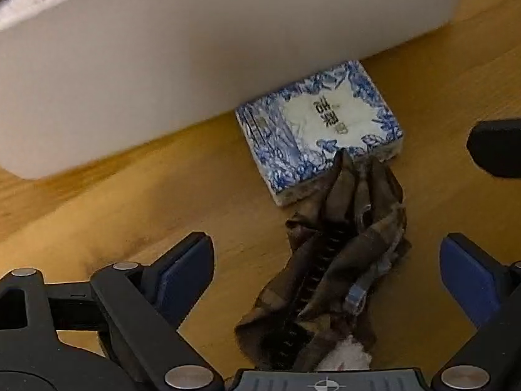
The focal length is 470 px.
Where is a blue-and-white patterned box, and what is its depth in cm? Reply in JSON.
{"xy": [320, 127], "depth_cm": 20.7}
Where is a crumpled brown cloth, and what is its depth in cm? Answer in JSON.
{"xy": [329, 264], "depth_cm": 15.7}
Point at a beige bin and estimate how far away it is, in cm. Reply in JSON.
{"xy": [229, 12], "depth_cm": 15.9}
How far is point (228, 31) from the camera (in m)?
0.17
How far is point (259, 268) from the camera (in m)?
0.20
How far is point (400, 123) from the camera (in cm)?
23.2
